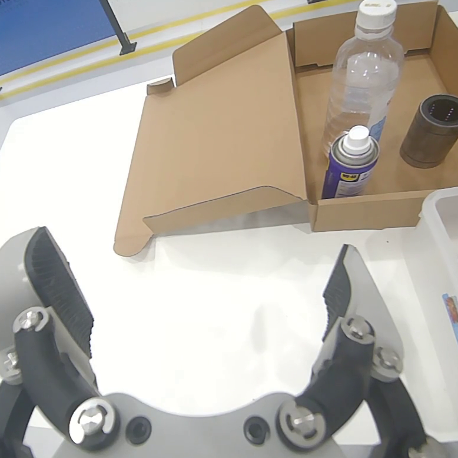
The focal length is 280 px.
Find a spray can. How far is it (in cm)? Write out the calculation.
Position in the image: (353, 155)
Opposite edges: (329, 159), (373, 167)
Size in the image = √((373 − 329)² + (167 − 159)²) = 45 px
Actual size ≈ 4.0 cm
Depth = focal length × actual size / size in the image = 280 × 4.0 / 45 = 24.9 cm
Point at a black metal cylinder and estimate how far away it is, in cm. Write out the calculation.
Position in the image: (442, 116)
Opposite edges: (414, 118), (454, 143)
Size in the image = √((454 − 414)² + (143 − 118)²) = 47 px
Actual size ≈ 5.2 cm
Depth = focal length × actual size / size in the image = 280 × 5.2 / 47 = 31.0 cm
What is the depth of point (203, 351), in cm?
31.6
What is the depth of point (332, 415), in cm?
6.3
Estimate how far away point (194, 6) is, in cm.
205.7
